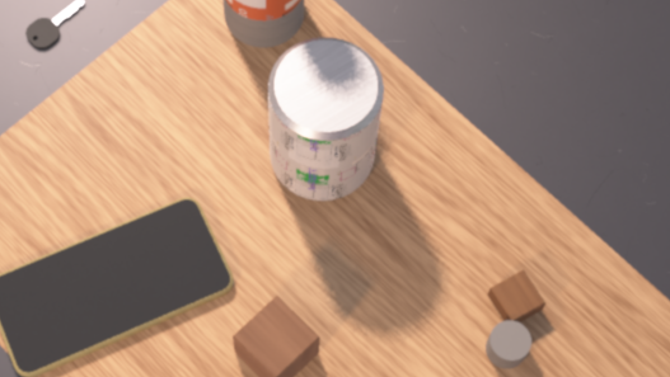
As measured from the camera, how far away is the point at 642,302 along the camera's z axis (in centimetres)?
91.8

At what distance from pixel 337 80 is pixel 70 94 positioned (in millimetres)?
224

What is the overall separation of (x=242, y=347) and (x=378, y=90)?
0.19 metres

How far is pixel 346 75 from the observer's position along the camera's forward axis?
85.4cm

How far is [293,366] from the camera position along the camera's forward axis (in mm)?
860

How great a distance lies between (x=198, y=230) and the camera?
0.92 meters

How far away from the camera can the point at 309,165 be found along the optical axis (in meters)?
0.88

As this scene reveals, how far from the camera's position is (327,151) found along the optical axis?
33.72 inches

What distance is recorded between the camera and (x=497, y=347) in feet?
2.89

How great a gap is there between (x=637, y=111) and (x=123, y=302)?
39.3 centimetres

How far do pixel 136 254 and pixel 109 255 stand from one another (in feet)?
0.06

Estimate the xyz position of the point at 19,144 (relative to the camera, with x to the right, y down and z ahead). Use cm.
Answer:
(-22.6, -3.2, 94.8)

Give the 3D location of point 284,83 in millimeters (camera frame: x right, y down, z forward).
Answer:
(-32, -67, 850)

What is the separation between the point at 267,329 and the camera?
0.86 m

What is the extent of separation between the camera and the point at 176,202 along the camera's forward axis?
0.93m

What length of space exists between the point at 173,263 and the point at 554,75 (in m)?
0.31

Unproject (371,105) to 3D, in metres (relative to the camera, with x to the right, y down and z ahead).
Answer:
(0.023, -0.052, 0.846)
